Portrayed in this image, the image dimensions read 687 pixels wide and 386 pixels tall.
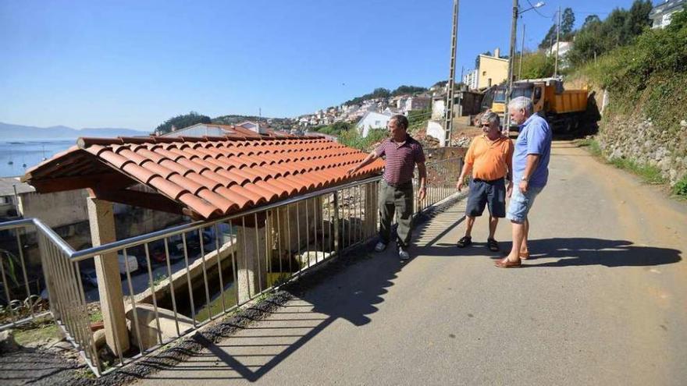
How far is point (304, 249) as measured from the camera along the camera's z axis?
664cm

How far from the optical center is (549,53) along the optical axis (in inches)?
1683

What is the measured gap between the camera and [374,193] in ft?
18.0

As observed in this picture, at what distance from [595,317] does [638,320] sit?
33 cm

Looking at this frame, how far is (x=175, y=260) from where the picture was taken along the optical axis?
21297 mm

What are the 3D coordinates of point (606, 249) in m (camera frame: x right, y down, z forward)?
(3.46, 0.74, 4.52)

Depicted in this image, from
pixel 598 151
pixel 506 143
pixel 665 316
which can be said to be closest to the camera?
pixel 665 316

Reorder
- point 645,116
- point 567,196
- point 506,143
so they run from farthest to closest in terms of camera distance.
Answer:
point 645,116
point 567,196
point 506,143

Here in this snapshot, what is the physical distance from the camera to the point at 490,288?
139 inches

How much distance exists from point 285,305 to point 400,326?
1112mm

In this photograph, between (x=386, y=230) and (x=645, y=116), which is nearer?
(x=386, y=230)

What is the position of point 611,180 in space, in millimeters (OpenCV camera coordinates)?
(7570, -353, 9727)

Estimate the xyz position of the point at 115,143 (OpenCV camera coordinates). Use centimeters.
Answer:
(-238, -52, 360)

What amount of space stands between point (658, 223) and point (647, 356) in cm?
439

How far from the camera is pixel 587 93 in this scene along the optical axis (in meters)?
21.4

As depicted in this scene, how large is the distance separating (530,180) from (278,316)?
2.92m

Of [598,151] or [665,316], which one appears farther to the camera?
[598,151]

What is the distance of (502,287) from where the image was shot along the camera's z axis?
11.6 feet

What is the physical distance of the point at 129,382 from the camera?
2271mm

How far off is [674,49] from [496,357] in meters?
14.0

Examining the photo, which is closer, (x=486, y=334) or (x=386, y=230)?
(x=486, y=334)

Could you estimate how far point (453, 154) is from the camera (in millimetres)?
11172

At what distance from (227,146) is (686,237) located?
660cm
